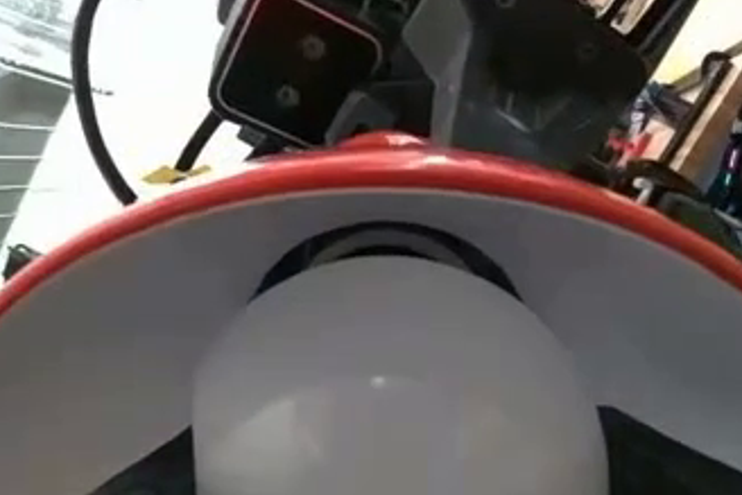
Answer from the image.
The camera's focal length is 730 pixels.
Prompt: how far is the lightbulb at pixel x=403, y=450 off the gripper centerline, left or right?
Response: Probably 0.5 centimetres to the left.

